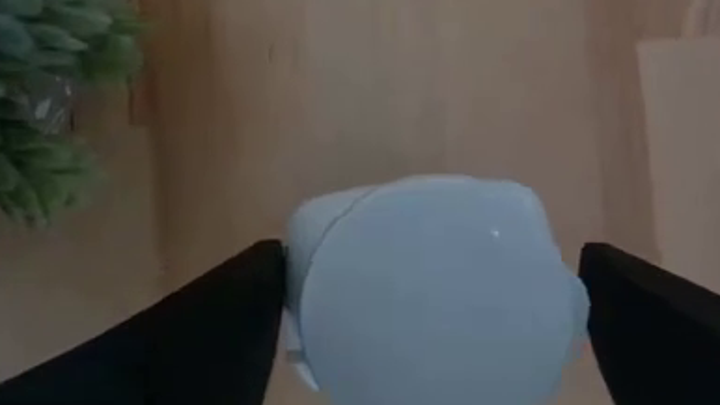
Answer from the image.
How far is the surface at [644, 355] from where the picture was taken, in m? 0.085 m
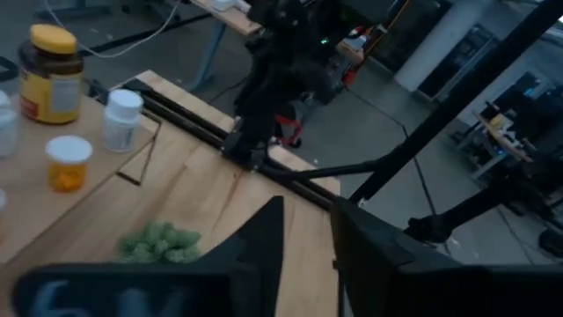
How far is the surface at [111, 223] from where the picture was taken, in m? 0.532 m
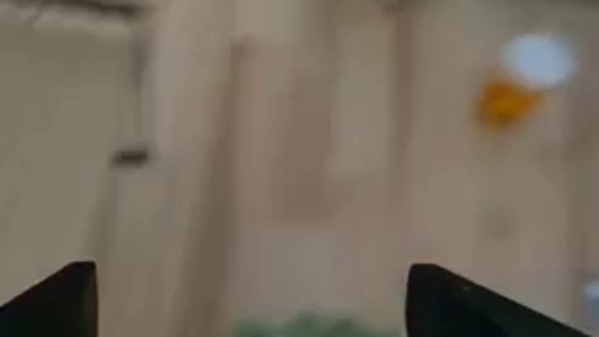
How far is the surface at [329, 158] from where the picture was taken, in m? 0.532 m
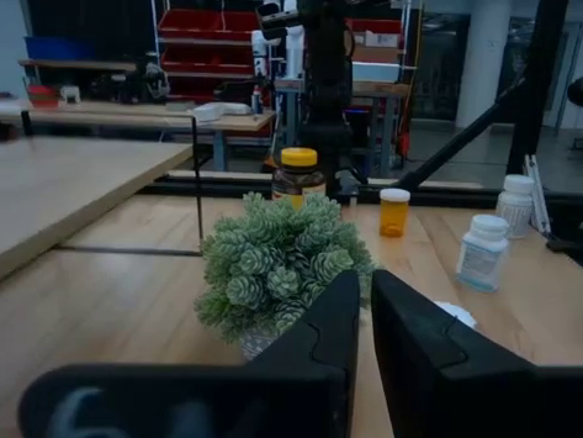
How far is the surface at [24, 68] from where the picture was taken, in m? 4.403 m
